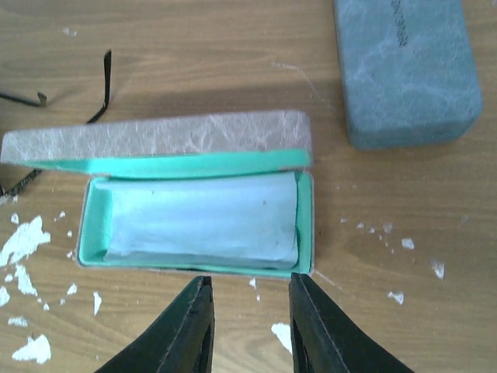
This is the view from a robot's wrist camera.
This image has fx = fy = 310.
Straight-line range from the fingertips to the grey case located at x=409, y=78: 0.143 m.
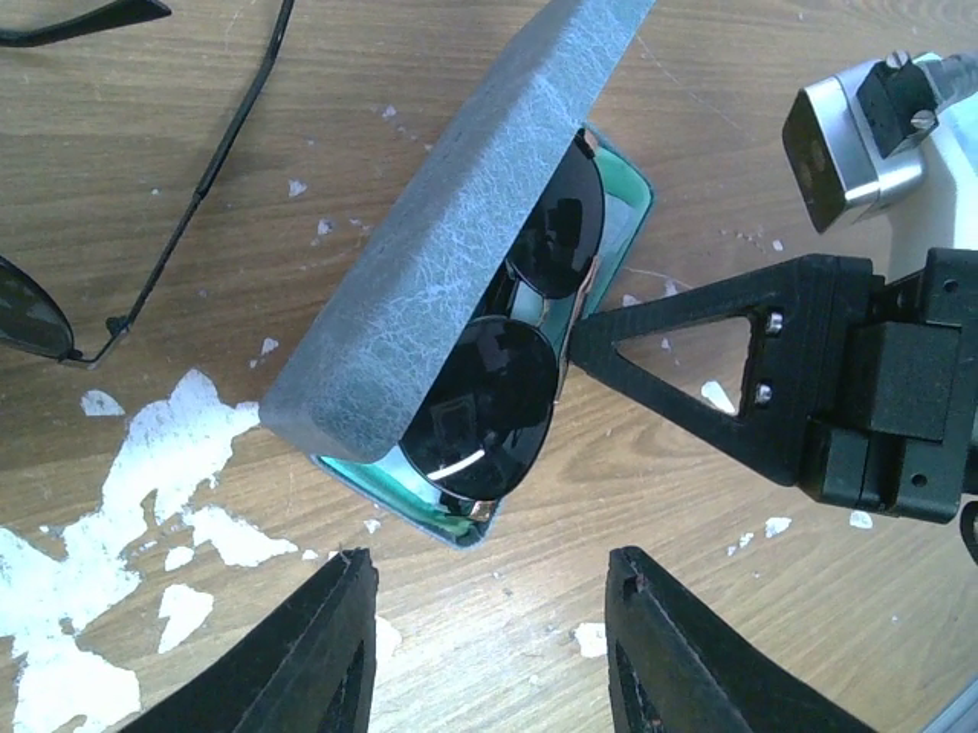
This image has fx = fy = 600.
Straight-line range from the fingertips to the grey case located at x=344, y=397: 0.043 m.
